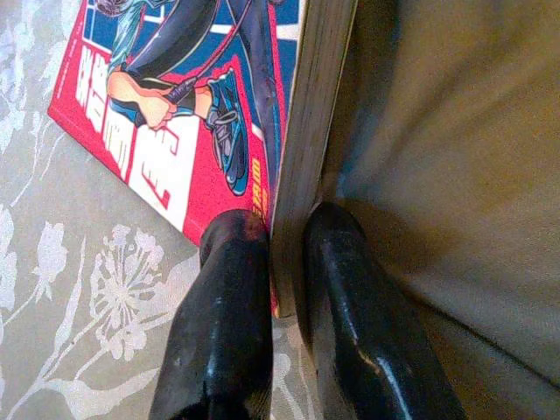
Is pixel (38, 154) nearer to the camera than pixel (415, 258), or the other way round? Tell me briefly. Pixel (415, 258), I think.
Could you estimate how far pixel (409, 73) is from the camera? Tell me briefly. Roughly 8.1 centimeters from the viewpoint.
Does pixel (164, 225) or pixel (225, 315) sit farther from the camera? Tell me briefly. Pixel (164, 225) lies farther out.
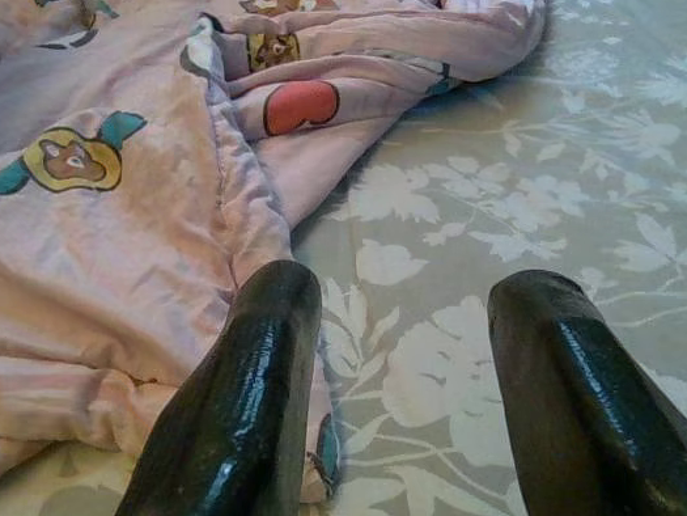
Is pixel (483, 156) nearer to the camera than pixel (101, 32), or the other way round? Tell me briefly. Pixel (483, 156), I think.
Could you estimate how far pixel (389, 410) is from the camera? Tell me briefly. Roughly 29.3 centimeters from the viewpoint.
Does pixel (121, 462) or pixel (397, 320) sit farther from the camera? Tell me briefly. Pixel (397, 320) lies farther out.
